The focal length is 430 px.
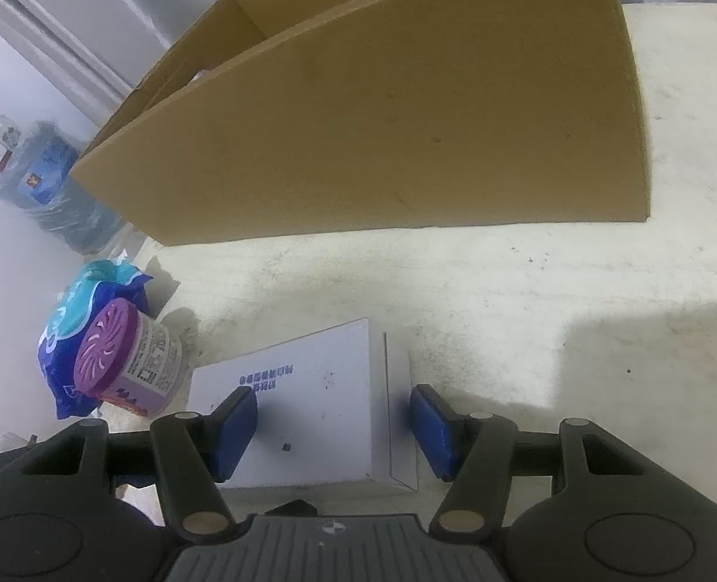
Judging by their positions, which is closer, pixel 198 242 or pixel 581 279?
pixel 581 279

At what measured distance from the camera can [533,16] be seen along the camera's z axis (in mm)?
102

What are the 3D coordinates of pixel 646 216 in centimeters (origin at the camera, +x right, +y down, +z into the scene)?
(12.1, -3.1, 15.7)

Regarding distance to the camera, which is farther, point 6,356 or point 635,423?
point 6,356

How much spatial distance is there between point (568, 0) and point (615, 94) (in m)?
0.036

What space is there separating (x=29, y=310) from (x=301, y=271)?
1.238 m

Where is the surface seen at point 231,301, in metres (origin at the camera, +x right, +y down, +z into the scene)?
(-0.086, 0.007, 0.292)

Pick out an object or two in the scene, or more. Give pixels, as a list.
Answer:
- water jug (43, 195)

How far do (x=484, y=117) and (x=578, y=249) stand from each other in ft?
0.231

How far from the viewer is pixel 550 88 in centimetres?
12.4

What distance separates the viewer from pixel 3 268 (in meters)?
0.982

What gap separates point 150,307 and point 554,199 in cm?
32.1

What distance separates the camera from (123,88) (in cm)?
70.1

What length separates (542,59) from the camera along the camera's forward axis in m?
0.115

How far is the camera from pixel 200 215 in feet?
0.984

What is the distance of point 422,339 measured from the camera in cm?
19.4

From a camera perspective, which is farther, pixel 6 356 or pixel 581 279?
pixel 6 356

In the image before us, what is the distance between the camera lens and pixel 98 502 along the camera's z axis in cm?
5.5
